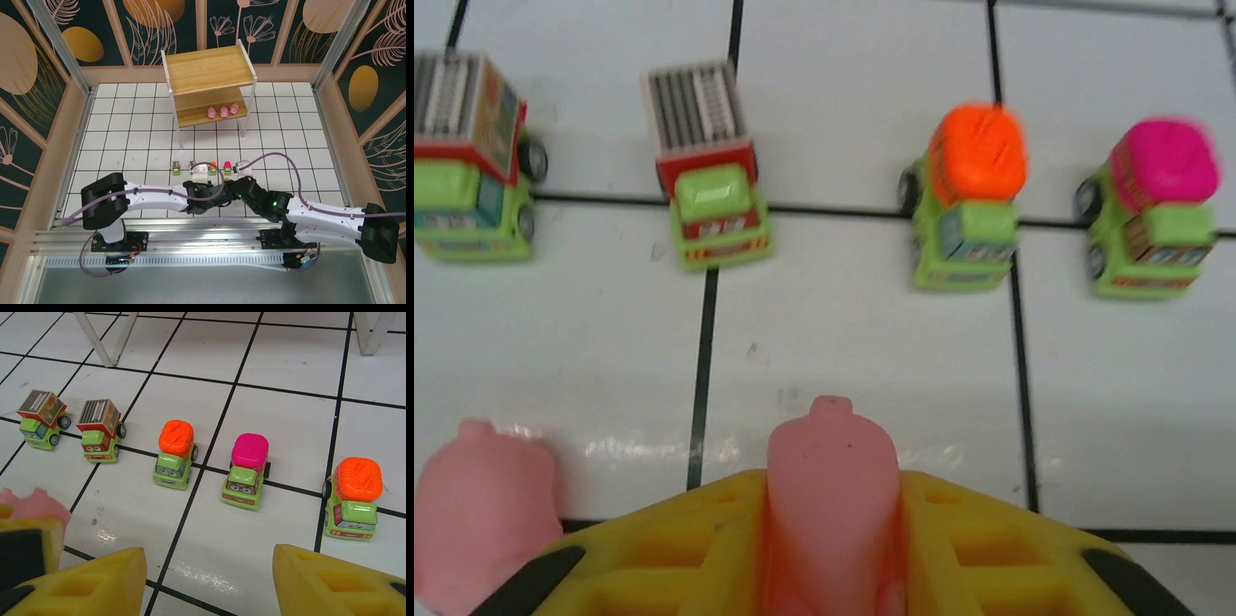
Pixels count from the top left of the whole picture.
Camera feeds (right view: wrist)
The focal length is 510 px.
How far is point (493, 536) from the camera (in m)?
0.117
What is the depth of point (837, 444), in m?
0.086
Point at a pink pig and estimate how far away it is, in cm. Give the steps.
Position in the image: (832, 449)
Endpoints: (769, 509), (897, 503)
Size in pixels = √((897 − 769)² + (509 − 503)²) = 128 px
True size ≈ 2.1 cm
Distance from the camera = focal length × true size / size in pixels = 510 × 2.1 / 128 = 8.4 cm
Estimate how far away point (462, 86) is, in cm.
13.5
